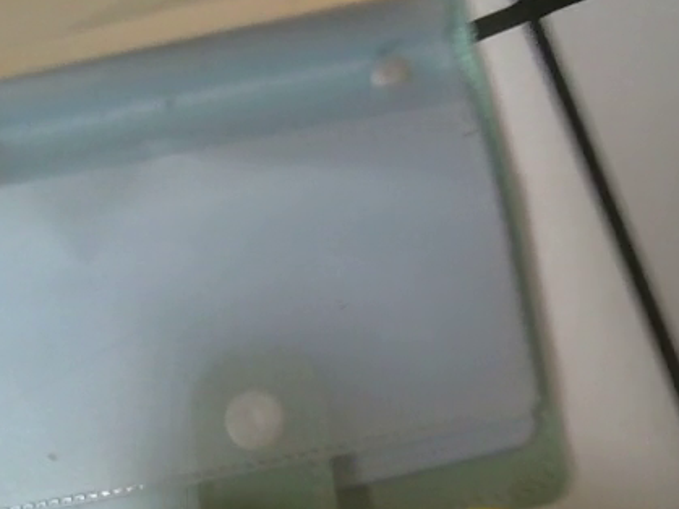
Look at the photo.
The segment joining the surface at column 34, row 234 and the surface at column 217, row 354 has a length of 39 mm.
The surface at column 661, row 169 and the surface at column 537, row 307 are 34 mm apart.
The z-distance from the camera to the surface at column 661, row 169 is 119 mm.
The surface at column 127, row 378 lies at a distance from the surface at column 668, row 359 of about 97 mm.
